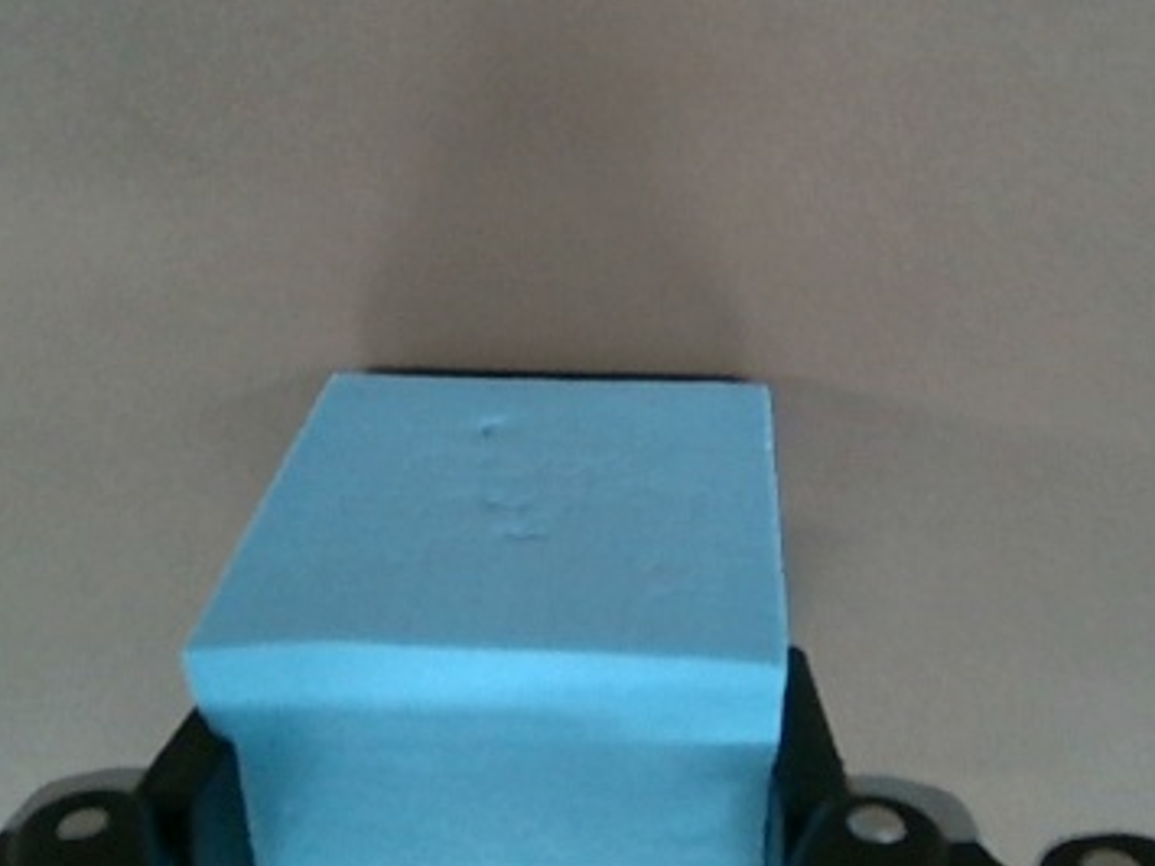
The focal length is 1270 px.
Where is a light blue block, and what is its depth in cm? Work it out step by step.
Pixel: (489, 652)
Edges: (203, 708), (779, 708)
Apparent span = 779 - 203 = 576 px
Actual span ≈ 5.8 cm
Distance = focal length · actual span / apparent span = 1270 · 5.8 / 576 = 12.8 cm
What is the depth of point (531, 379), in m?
0.179
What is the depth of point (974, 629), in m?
0.190
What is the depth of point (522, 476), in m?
0.152
